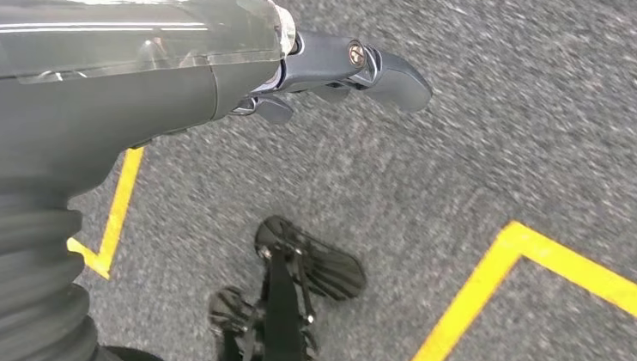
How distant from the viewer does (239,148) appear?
19.20 inches

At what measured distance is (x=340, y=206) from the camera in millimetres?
448

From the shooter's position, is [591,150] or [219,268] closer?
[591,150]

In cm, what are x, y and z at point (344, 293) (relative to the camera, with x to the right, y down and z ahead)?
(3.2, 13.9, 45.1)

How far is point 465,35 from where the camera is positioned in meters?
0.374

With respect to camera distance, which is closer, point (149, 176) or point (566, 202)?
point (566, 202)

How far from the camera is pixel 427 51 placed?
1.276 ft

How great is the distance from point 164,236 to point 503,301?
1.519 feet

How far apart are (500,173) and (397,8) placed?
207mm

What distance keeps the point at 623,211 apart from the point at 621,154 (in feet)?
0.185

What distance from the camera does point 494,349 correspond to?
15.86 inches

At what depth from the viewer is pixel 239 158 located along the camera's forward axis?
1.604 ft

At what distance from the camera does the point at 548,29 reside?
0.347m

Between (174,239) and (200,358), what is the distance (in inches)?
7.44

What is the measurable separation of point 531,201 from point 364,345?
265 millimetres

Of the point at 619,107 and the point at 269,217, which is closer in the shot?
the point at 619,107

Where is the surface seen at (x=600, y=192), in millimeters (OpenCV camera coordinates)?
(278, 12, 347)

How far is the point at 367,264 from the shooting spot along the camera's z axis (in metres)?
0.445

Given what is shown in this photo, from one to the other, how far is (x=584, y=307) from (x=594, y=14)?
28.9cm

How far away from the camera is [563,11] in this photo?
34.1cm

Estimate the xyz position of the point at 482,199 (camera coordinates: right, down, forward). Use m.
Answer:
(0.176, 0.021, 0.388)
